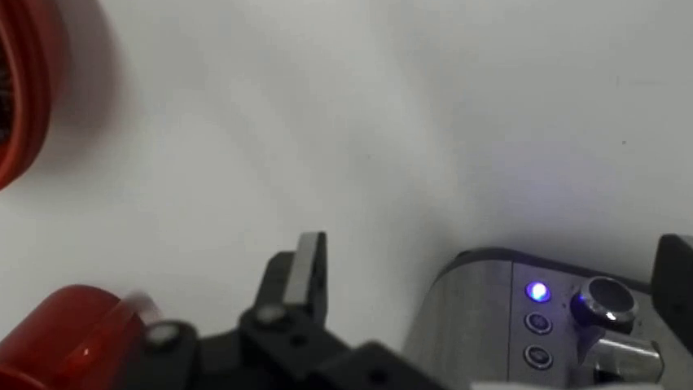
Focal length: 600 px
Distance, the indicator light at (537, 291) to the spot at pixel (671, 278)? 10.9 centimeters
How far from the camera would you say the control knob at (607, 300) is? 23.4 centimeters
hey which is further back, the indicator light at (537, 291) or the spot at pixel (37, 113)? The spot at pixel (37, 113)
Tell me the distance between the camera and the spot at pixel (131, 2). 29.6 centimeters
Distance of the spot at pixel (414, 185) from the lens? 30.3 centimeters
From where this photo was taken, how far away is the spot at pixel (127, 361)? 10.5 centimeters
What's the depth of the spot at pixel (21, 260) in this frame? 41.9 centimeters
